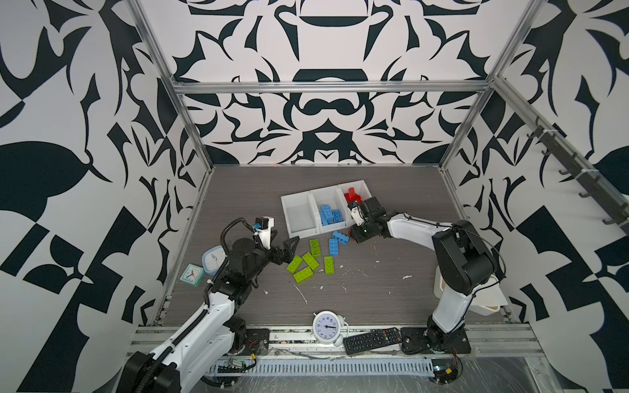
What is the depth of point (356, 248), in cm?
94.9
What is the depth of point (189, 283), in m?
0.863
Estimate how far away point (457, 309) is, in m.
0.577
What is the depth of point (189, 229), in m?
1.064
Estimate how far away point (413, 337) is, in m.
0.758
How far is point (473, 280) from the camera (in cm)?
49.5
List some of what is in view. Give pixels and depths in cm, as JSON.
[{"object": "green brick", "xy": [303, 275], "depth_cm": 87.3}, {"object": "white analog clock", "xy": [327, 325], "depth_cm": 76.3}, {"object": "black remote control", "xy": [355, 344], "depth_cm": 73.5}, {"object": "white cable duct", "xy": [342, 365], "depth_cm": 71.9}, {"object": "small green square clock", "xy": [193, 274], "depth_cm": 87.1}]
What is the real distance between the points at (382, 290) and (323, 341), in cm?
26.0
